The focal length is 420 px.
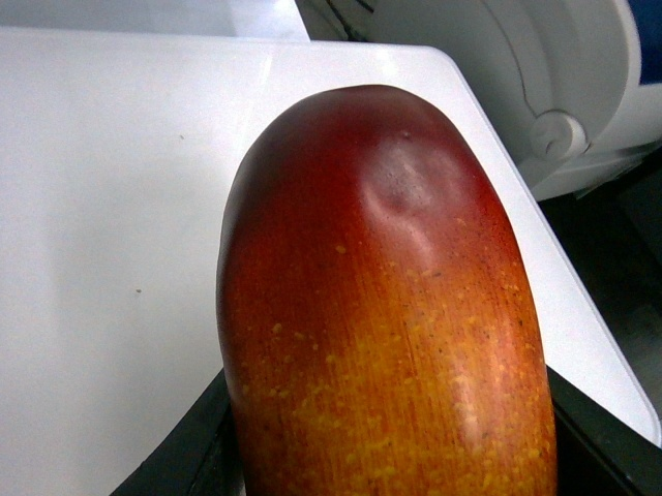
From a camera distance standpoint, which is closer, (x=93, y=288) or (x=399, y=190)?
(x=399, y=190)

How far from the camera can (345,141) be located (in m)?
0.07

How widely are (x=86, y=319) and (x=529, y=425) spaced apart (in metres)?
0.14

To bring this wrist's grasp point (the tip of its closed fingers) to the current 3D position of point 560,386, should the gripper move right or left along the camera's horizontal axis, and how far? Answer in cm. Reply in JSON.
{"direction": "right", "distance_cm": 3.3}

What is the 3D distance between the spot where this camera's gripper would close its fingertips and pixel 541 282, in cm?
15.5

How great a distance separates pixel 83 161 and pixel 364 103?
0.14 metres

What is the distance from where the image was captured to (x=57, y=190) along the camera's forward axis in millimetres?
156

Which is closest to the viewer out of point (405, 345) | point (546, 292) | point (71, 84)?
point (405, 345)

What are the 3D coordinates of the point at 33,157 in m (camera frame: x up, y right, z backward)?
(0.038, -0.117, -0.158)

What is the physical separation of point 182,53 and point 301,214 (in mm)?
177

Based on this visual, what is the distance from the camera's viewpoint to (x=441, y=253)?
63 mm

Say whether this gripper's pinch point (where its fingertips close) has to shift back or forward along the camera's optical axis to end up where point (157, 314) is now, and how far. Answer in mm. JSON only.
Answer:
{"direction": "forward", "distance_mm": 48}

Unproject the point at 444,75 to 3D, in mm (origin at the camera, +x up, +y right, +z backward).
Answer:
(103, 59, -235)

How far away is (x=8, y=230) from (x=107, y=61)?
3.49 inches

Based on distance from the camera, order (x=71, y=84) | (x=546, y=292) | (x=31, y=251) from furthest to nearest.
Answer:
(x=546, y=292) → (x=71, y=84) → (x=31, y=251)

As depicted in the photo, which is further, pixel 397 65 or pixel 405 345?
pixel 397 65

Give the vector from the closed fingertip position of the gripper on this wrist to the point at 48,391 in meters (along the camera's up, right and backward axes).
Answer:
(-0.020, -0.100, -0.030)

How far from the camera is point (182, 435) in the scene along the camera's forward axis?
0.07 metres

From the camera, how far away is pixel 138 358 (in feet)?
0.46

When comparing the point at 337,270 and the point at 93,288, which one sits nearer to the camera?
the point at 337,270

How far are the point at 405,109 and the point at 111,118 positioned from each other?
0.15 meters

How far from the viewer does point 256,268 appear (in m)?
0.07

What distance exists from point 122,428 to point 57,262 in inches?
2.45

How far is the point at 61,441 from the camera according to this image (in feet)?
0.41

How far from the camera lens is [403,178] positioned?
67 mm

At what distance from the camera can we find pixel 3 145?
15.1 cm

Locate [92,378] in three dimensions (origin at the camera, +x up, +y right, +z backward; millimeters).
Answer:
(-40, -81, -135)
